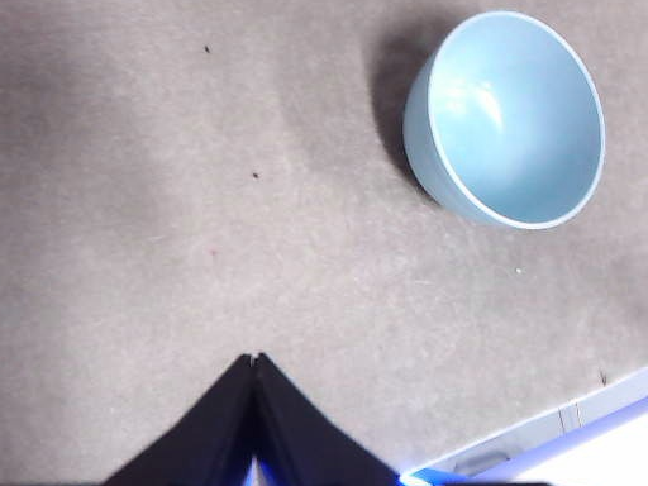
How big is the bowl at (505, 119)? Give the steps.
True span ≈ 12.0 cm
Opposite edges: (486, 223), (528, 17)
Span in the image = sqrt((528 - 486)^2 + (223 - 17)^2) = 210 px
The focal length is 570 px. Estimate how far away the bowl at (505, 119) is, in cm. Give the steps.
Depth = focal length * true span / span in the image = 570 * 12.0 / 210 = 32.6 cm
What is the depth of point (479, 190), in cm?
35.0
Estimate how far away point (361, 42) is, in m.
0.35
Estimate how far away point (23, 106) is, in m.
0.28
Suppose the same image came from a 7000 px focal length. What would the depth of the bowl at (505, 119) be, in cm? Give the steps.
Depth = focal length * true span / span in the image = 7000 * 12.0 / 210 = 400.0 cm
